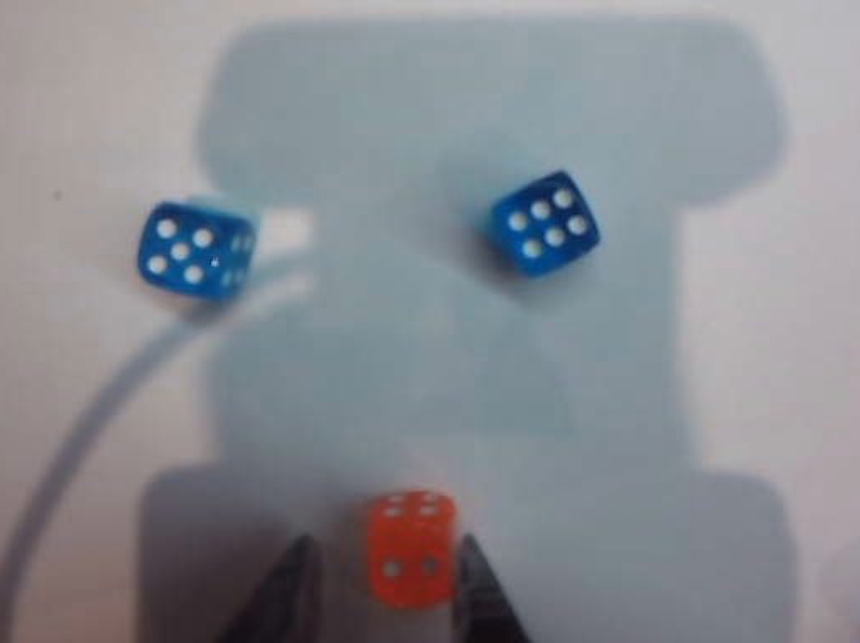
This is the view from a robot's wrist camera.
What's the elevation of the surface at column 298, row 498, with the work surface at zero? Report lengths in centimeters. 0.0 cm.
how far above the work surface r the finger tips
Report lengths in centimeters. 1.6 cm.
